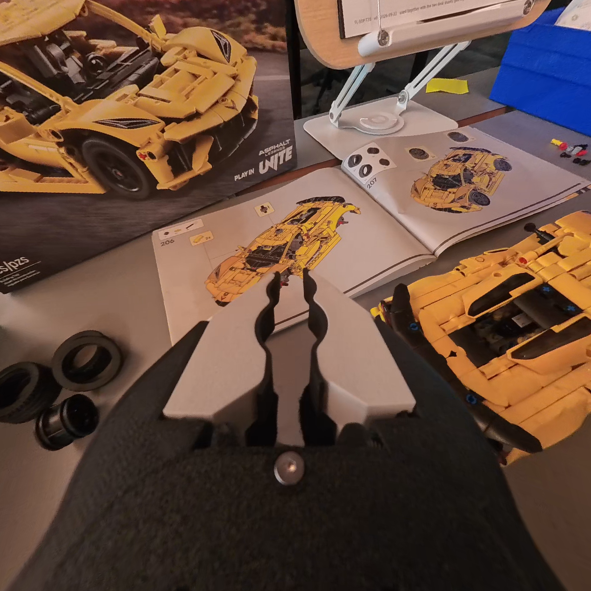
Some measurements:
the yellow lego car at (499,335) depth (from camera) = 16.6 centimetres
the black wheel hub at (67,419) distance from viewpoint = 16.9 centimetres
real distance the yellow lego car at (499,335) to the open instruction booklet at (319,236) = 18.0 centimetres
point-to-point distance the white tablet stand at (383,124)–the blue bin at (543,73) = 24.6 centimetres
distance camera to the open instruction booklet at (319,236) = 27.6 centimetres
